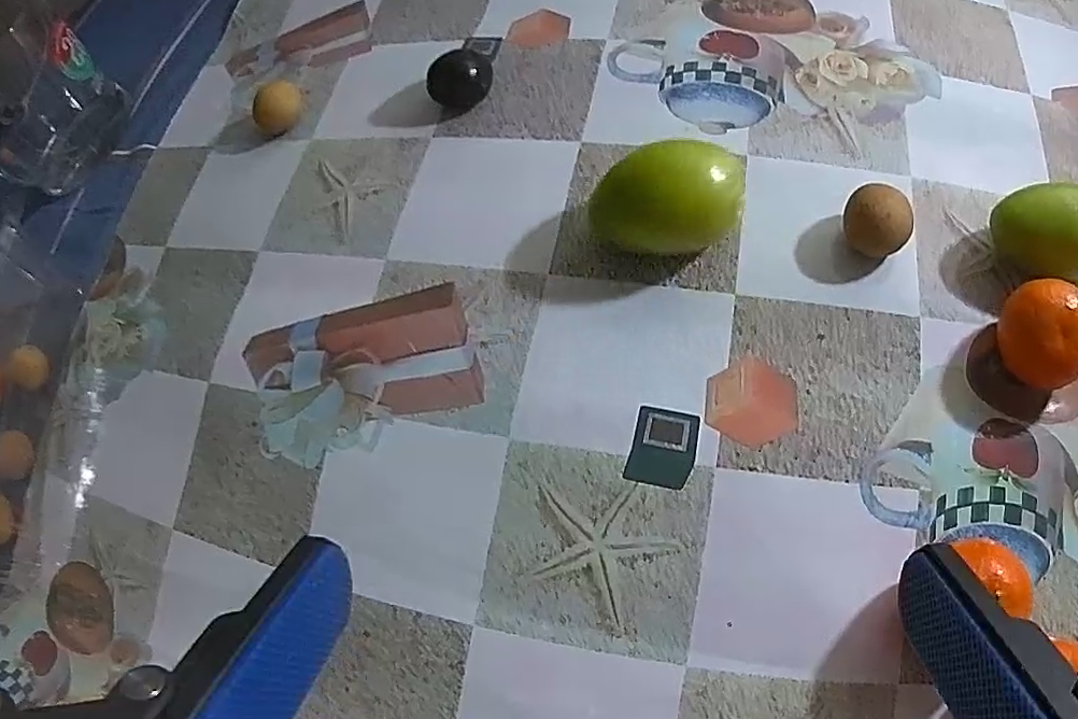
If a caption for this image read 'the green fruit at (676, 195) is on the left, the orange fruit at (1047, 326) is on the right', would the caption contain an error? no
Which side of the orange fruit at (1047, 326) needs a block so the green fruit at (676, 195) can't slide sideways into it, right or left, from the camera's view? left
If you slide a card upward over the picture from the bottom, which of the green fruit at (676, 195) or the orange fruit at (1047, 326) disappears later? the green fruit
